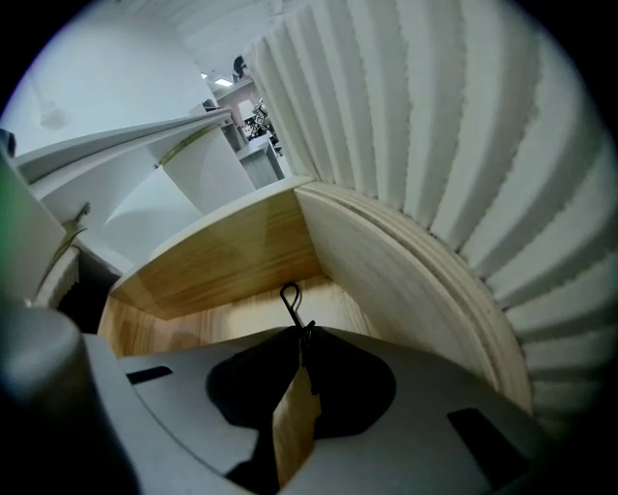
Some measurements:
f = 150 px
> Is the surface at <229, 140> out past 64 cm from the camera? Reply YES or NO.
YES
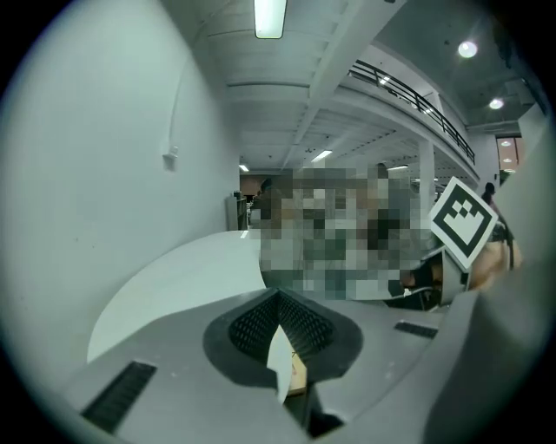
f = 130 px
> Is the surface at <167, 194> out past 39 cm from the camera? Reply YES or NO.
YES
